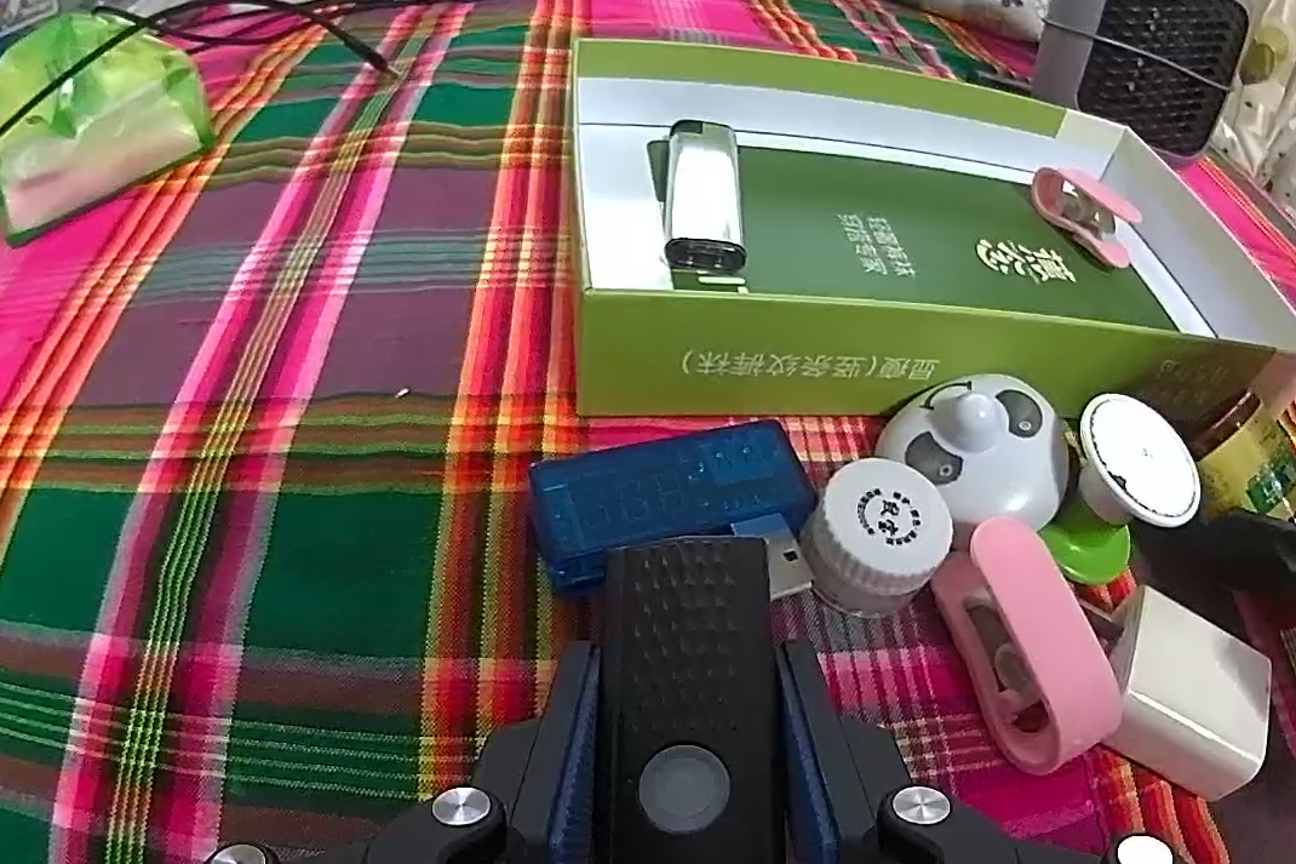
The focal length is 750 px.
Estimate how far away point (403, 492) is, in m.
0.146
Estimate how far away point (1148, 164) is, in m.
0.252
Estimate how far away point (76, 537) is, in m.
0.127
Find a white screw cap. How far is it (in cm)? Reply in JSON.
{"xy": [881, 525], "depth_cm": 13.5}
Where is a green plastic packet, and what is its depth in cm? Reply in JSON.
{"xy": [135, 114], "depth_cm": 18.8}
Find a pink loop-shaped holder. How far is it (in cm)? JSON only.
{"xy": [1049, 694], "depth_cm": 11.3}
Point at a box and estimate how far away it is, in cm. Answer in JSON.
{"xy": [901, 262], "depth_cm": 21.6}
